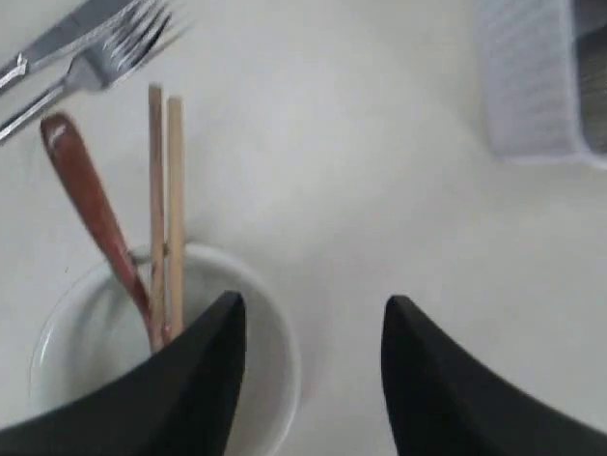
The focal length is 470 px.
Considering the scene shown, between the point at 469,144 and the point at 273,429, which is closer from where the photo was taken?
the point at 273,429

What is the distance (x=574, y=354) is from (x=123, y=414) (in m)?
0.323

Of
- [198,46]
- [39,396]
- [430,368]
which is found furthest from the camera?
[198,46]

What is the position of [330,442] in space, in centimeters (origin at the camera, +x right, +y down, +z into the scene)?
(1.7, 13.2, 30.0)

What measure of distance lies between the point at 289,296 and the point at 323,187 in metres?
0.070

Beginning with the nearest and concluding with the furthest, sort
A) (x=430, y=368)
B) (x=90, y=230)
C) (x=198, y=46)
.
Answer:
(x=430, y=368)
(x=90, y=230)
(x=198, y=46)

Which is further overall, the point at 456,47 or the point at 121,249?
the point at 456,47

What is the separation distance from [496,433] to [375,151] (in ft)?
0.794

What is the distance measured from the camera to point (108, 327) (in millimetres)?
276

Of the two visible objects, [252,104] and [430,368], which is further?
[252,104]

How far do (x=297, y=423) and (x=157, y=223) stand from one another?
0.148 m

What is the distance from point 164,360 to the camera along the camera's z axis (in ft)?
0.273

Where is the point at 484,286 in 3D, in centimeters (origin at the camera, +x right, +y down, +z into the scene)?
(11.5, 3.7, 30.5)

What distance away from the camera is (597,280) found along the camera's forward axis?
31.2 centimetres

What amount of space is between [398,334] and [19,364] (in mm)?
261

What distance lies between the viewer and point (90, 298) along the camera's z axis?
24.0 centimetres

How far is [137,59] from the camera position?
27.4 centimetres

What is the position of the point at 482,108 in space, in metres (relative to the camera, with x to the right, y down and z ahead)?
(0.112, -0.075, 0.298)

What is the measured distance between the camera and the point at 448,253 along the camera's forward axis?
0.989 feet

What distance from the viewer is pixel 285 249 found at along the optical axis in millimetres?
291

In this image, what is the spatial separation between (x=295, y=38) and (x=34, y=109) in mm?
156

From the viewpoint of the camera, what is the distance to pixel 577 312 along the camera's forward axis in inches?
12.28

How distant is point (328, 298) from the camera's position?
0.296 m
